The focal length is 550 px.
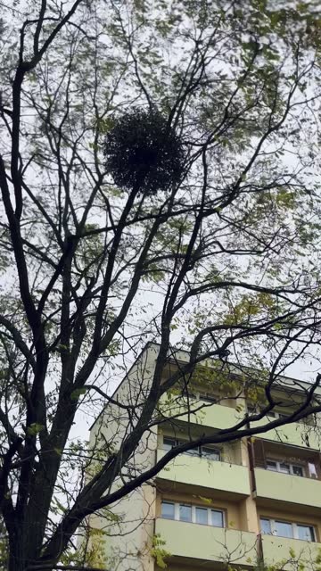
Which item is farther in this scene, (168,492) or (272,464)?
(272,464)

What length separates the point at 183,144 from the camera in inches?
220

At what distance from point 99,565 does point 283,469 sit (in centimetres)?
902

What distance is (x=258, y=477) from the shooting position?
15.0 meters

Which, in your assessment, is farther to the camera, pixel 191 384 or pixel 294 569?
pixel 294 569

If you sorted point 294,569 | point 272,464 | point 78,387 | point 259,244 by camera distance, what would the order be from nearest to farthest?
point 78,387 → point 259,244 → point 294,569 → point 272,464

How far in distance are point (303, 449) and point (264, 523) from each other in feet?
9.13

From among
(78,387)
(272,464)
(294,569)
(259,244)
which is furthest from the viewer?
(272,464)

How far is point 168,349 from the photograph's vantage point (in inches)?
225

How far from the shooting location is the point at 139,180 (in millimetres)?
5520

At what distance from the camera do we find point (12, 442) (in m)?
4.17

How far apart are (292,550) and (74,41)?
1069 centimetres

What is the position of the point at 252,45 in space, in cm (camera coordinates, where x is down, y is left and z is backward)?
(-235, -90, -539)

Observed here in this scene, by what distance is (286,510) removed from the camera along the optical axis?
50.5 feet

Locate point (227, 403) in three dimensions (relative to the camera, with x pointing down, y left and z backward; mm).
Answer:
(3615, -2060, -16859)

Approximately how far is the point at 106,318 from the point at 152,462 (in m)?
8.33

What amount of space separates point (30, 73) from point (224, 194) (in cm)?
275

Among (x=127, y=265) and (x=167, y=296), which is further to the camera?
(x=127, y=265)

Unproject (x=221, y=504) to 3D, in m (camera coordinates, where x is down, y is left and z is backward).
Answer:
(5.89, -1.64, -14.82)

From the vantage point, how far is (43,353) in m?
4.65

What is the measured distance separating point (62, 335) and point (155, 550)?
137 inches

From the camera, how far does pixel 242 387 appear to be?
684cm

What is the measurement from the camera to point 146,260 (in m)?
6.74
